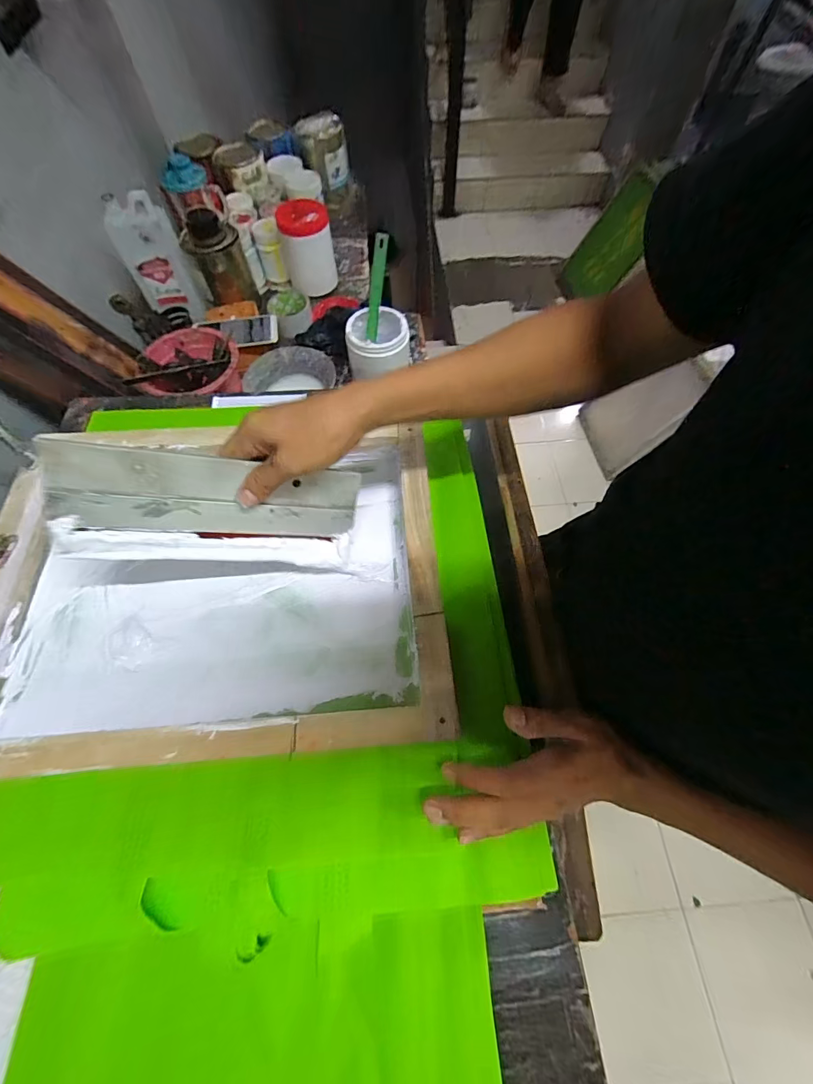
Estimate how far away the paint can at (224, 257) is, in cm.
80.8
